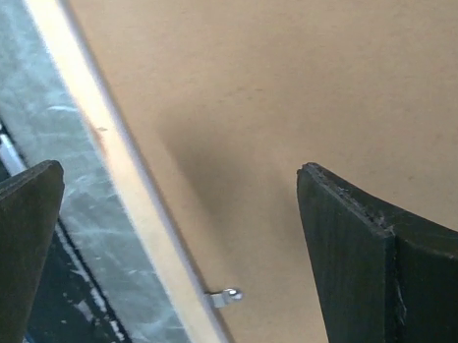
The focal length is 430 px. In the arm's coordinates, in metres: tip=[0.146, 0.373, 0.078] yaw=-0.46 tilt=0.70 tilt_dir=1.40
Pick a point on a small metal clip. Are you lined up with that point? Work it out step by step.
Small metal clip: pixel (226, 297)
Spot straight below the gripper: (210, 136)
Gap right in the picture ≈ 0.008 m
Gap up in the picture ≈ -0.085 m
Picture right, in the arm's axes = (cos(yaw), sin(yaw)) = (cos(-0.46), sin(-0.46)) = (0.896, -0.444)
Picture up, in the arm's axes = (-sin(yaw), cos(yaw)) = (0.444, 0.896)
Move = gap right × picture right + gap up × picture up = 0.008 × (0.896, -0.444) + (-0.085) × (0.444, 0.896) = (-0.031, -0.080) m
Goal = tip + move = (0.146, 0.373) + (-0.031, -0.080) = (0.115, 0.293) m
Distance to move = √((-0.031)² + (-0.080)²) = 0.086 m
Lined up (within 0.02 m)? 0.086 ≥ 0.02, so no
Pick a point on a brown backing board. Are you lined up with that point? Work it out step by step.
Brown backing board: pixel (351, 27)
Spot straight below the gripper: (210, 136)
Gap right in the picture ≈ 0.059 m
Gap up in the picture ≈ 0.049 m
Picture right, in the arm's axes = (cos(yaw), sin(yaw)) = (cos(-0.46), sin(-0.46)) = (0.896, -0.444)
Picture up, in the arm's axes = (-sin(yaw), cos(yaw)) = (0.444, 0.896)
Move = gap right × picture right + gap up × picture up = 0.059 × (0.896, -0.444) + 0.049 × (0.444, 0.896) = (0.075, 0.018) m
Goal = tip + move = (0.146, 0.373) + (0.075, 0.018) = (0.221, 0.391) m
Distance to move = √(0.075² + 0.018²) = 0.077 m
Lined up (within 0.02 m)? 0.077 ≥ 0.02, so no
